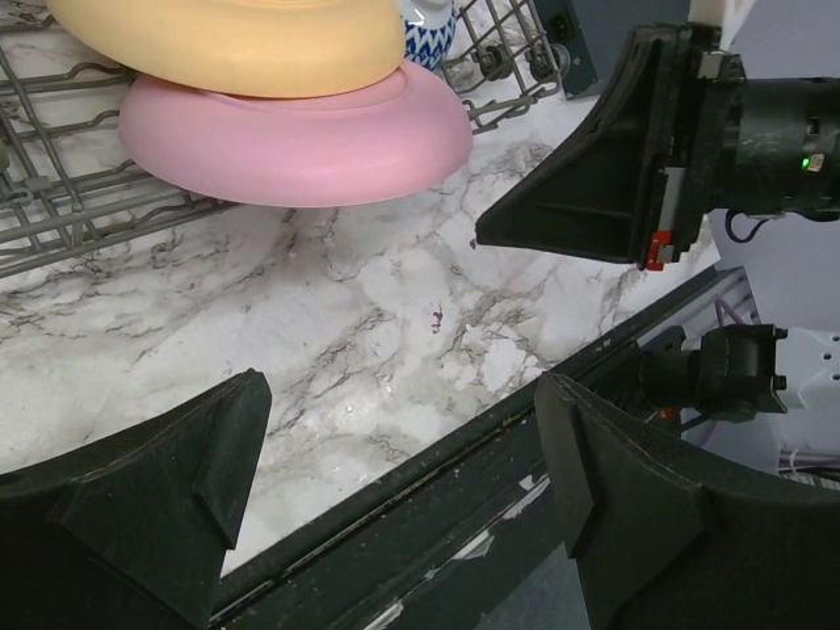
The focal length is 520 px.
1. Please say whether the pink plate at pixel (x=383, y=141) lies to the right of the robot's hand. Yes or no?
no
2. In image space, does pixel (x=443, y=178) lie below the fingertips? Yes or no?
No.
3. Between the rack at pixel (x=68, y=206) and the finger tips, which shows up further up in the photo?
The rack at pixel (x=68, y=206) is further up in the photo.
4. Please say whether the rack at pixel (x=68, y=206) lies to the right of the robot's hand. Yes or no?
no
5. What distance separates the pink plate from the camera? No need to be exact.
Depth: 243 millimetres.
